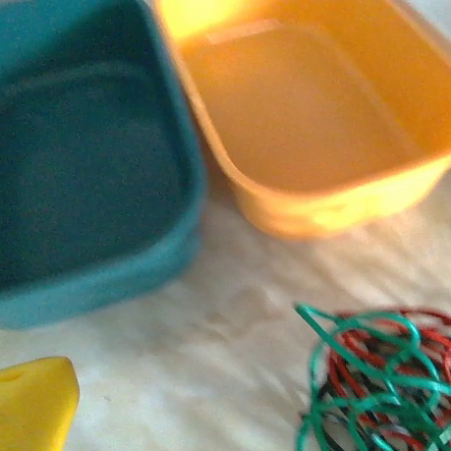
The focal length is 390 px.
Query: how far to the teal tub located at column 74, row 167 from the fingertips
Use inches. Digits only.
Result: 9.9
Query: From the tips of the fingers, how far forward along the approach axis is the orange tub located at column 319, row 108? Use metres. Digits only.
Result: 0.256
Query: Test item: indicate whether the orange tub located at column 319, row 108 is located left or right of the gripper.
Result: right
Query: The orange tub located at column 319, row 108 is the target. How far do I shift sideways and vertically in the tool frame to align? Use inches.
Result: 1.7 to the right, 1.2 up
